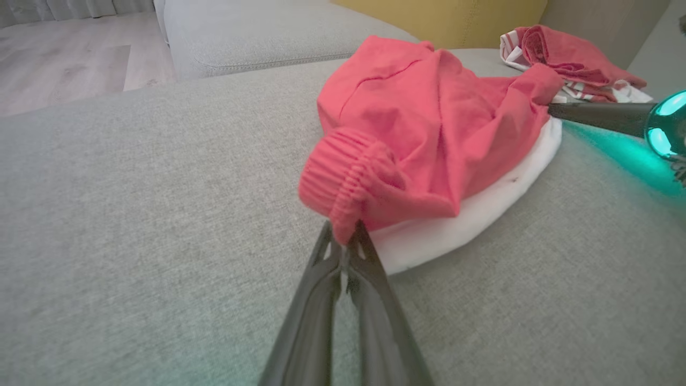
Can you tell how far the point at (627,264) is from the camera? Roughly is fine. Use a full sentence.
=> The point at (627,264) sits 14 cm from the camera.
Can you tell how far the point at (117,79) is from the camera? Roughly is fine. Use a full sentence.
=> The point at (117,79) sits 122 cm from the camera.
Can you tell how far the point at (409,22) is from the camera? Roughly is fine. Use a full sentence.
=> The point at (409,22) sits 72 cm from the camera.
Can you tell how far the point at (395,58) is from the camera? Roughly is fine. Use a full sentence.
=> The point at (395,58) sits 19 cm from the camera.
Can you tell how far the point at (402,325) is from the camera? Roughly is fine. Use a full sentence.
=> The point at (402,325) sits 6 cm from the camera.
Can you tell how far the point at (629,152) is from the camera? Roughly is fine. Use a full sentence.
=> The point at (629,152) sits 20 cm from the camera.
